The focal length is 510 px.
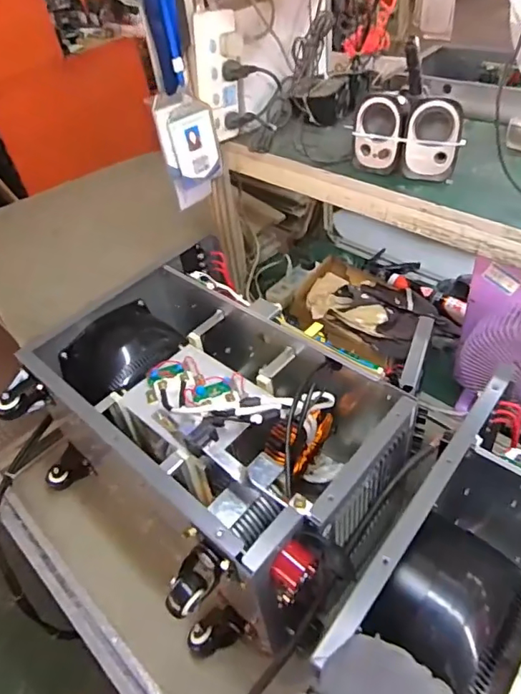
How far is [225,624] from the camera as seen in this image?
28.29 inches

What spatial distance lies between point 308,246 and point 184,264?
0.572 m

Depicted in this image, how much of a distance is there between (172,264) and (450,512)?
2.047 ft

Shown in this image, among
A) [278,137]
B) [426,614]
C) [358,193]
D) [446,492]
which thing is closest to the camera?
[426,614]

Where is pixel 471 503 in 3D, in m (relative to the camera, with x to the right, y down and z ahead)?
(0.296, 0.217, 0.730)

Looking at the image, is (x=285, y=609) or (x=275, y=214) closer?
(x=285, y=609)

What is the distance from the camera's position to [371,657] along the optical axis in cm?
43.4

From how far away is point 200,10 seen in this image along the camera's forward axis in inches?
31.40

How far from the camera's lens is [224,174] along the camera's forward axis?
0.999 meters

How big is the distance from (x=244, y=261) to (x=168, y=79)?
0.544 m

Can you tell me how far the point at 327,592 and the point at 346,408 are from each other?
278 mm

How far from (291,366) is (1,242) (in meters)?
0.897

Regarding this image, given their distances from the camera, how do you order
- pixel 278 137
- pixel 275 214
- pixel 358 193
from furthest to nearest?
pixel 275 214 → pixel 278 137 → pixel 358 193

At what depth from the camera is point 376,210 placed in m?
0.807

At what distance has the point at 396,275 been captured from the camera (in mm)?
1164

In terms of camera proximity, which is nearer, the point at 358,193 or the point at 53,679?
the point at 358,193

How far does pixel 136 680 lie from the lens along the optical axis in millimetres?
710

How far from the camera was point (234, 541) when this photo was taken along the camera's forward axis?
1.793ft

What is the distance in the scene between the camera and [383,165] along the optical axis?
78.5 centimetres

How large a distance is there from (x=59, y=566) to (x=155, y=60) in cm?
77.8

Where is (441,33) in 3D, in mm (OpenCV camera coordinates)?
(455, -788, 1229)

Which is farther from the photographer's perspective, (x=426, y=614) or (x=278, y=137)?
(x=278, y=137)

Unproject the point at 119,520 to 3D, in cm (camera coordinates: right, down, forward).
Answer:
(-23.8, 29.0, 86.8)
